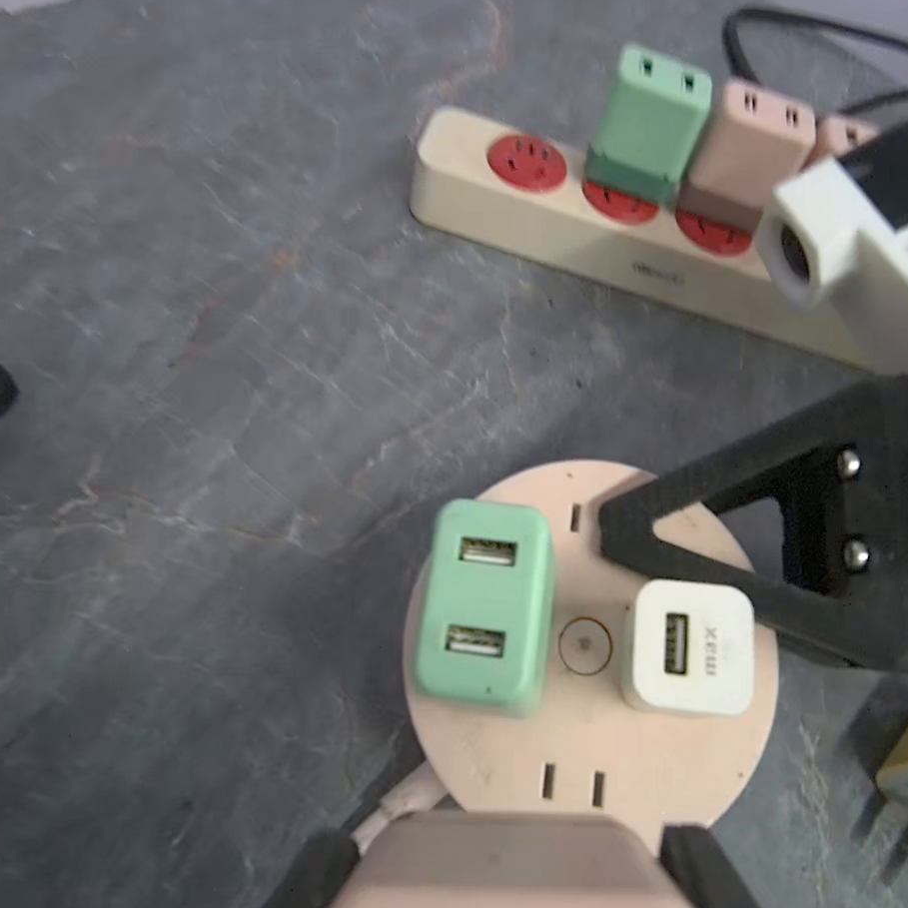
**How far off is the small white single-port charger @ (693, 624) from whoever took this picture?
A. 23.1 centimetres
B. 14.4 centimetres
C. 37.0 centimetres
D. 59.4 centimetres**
B

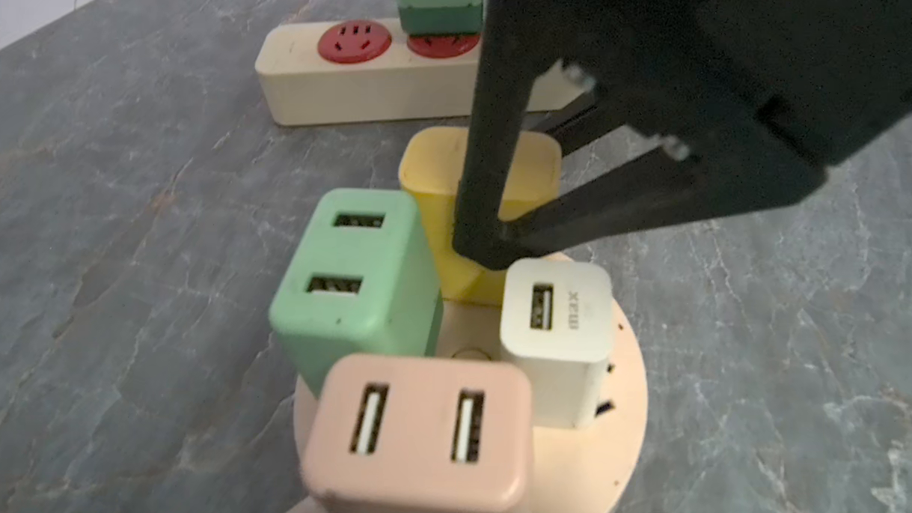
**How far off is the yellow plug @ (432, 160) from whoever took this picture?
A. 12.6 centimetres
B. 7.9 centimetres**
A

